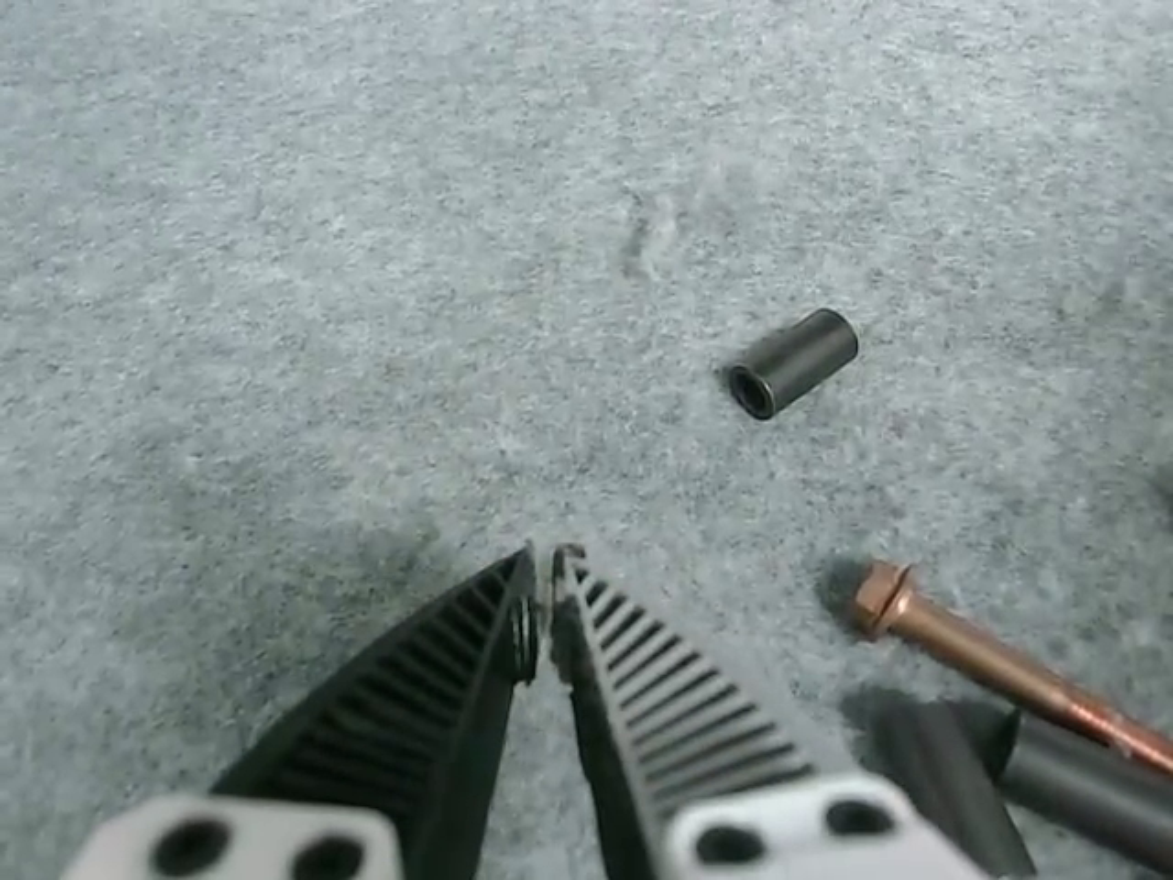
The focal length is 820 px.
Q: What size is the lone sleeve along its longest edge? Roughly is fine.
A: 4 cm
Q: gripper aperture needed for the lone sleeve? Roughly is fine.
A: 2 cm
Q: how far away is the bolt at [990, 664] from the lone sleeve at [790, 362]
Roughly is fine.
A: 9 cm
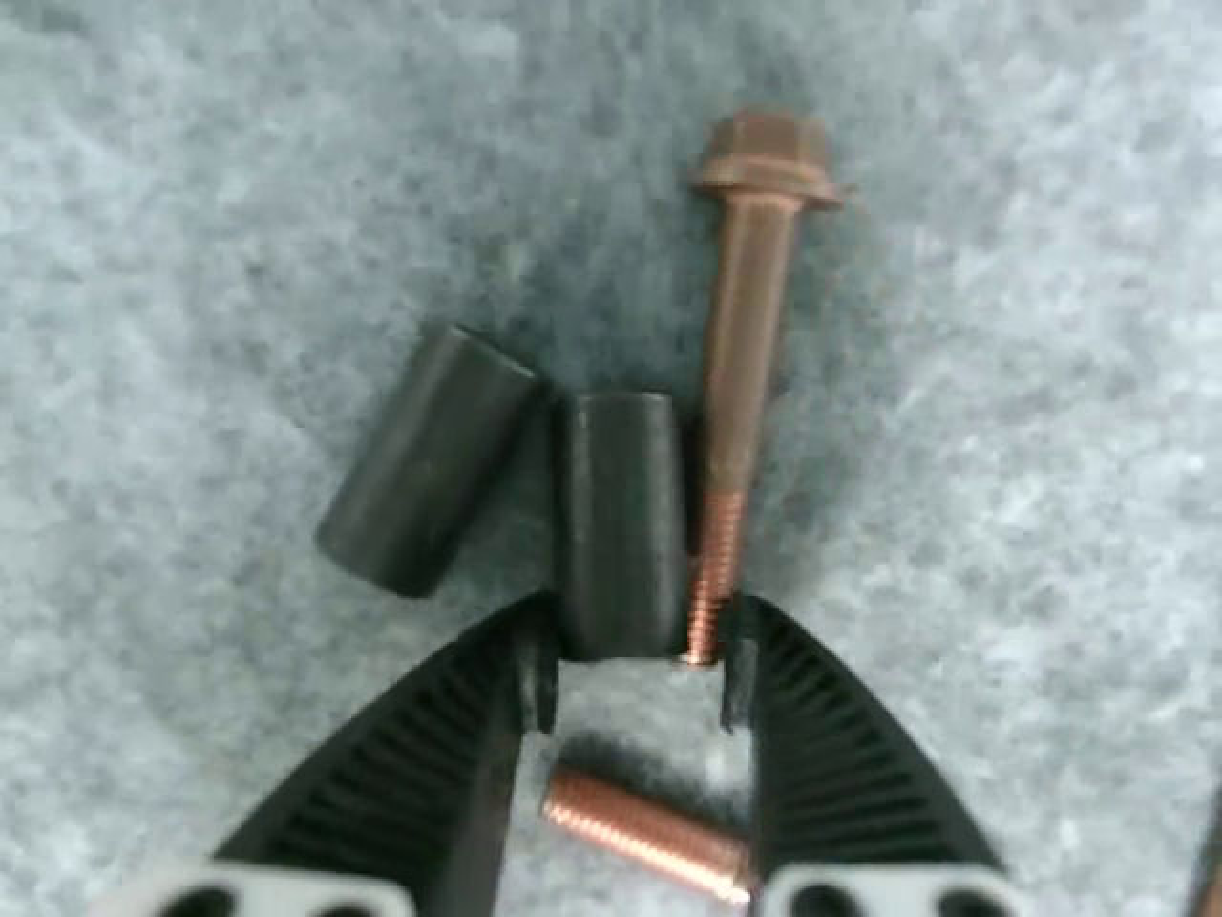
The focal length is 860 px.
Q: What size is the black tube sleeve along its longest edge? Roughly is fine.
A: 3 cm
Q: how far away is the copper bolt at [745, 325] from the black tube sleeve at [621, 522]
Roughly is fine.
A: 3 cm
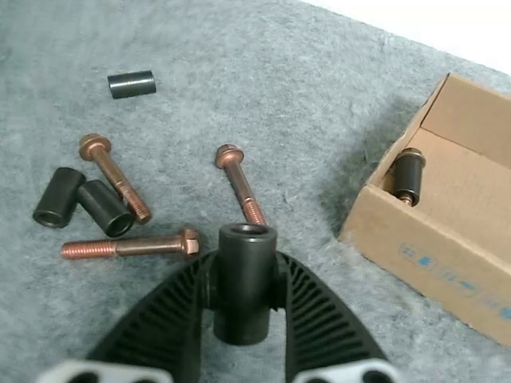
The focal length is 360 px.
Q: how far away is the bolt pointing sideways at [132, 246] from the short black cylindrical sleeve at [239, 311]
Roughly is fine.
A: 10 cm
